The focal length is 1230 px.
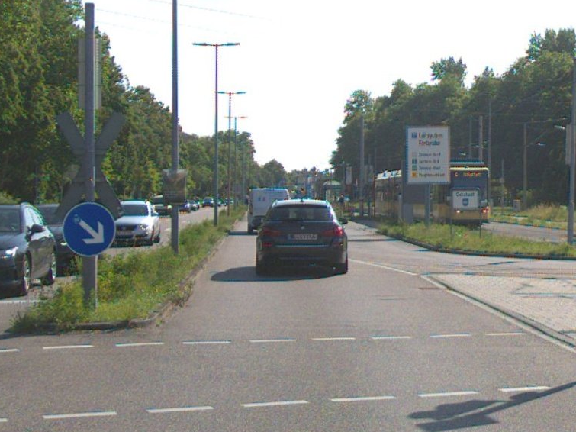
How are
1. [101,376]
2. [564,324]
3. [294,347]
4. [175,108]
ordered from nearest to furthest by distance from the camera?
[101,376] → [294,347] → [564,324] → [175,108]

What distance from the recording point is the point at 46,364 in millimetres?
11271

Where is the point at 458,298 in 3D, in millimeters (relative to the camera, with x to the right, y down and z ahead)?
(2622, 1213, 18798)

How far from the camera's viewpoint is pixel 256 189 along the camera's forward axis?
5541 cm

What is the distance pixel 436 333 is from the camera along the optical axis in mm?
13791

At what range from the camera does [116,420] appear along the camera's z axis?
8441 mm

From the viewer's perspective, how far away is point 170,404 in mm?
9251

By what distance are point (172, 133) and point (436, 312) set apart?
48.5 feet

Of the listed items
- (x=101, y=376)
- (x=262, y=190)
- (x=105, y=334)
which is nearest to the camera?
(x=101, y=376)

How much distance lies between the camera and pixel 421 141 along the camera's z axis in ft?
176

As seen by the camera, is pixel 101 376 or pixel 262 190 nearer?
pixel 101 376

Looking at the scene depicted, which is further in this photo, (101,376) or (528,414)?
(101,376)

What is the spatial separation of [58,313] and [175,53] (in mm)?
16729

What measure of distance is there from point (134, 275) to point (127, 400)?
9240 mm

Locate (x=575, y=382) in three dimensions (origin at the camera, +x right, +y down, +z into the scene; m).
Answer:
(2.37, 1.31, 10.00)

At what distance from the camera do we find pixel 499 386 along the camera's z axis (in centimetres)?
983

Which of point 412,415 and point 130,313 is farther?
point 130,313

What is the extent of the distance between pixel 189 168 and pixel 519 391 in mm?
21290

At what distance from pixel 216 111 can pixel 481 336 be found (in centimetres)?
4874

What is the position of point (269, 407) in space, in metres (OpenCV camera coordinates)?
(-0.12, 1.29, 8.87)

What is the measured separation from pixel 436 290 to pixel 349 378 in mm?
10482

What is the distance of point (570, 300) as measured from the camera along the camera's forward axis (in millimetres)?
18222

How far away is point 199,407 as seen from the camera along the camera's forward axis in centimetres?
897
